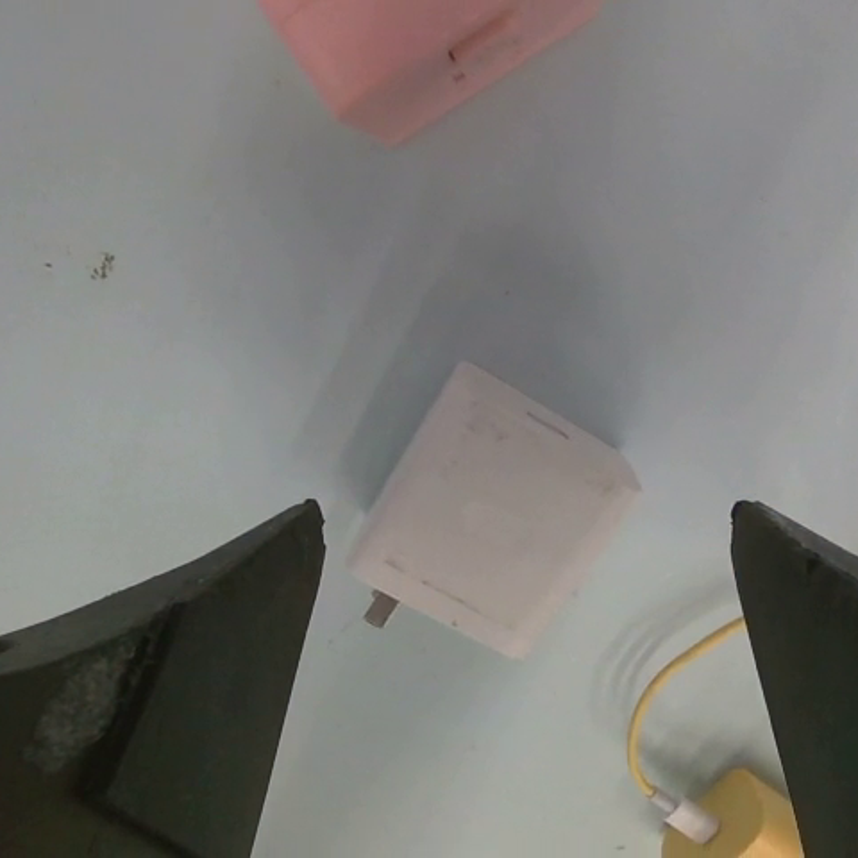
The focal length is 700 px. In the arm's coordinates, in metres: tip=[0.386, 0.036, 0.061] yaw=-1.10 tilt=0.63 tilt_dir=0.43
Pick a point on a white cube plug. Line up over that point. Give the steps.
White cube plug: pixel (494, 510)
Where the gripper would land: (523, 490)
Gap right in the picture: about -0.007 m
Gap up in the picture: about -0.005 m
Picture right, in the arm's axes = (cos(yaw), sin(yaw)) = (cos(-1.10), sin(-1.10)) = (0.454, -0.891)
Picture up, in the arm's axes = (-sin(yaw), cos(yaw)) = (0.891, 0.454)
Move = gap right * picture right + gap up * picture up = -0.007 * (0.454, -0.891) + (-0.005) * (0.891, 0.454) = (-0.008, 0.004) m
Goal = tip + move = (0.386, 0.036) + (-0.008, 0.004) = (0.378, 0.040) m
Length of the move = sqrt((-0.008)^2 + 0.004^2) = 0.009 m
Lined up before the move (within 0.02 m)? 0.009 < 0.02, so yes
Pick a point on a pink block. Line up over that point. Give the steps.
Pink block: pixel (429, 54)
Where the gripper would land: (523, 490)
Gap right in the picture: about -0.015 m
Gap up in the picture: about 0.086 m
Picture right, in the arm's axes = (cos(yaw), sin(yaw)) = (cos(-1.10), sin(-1.10)) = (0.454, -0.891)
Picture up, in the arm's axes = (-sin(yaw), cos(yaw)) = (0.891, 0.454)
Move = gap right * picture right + gap up * picture up = -0.015 * (0.454, -0.891) + 0.086 * (0.891, 0.454) = (0.070, 0.052) m
Goal = tip + move = (0.386, 0.036) + (0.070, 0.052) = (0.456, 0.088) m
Length of the move = sqrt(0.070^2 + 0.052^2) = 0.087 m
Lined up before the move (within 0.02 m)? 0.087 >= 0.02, so no
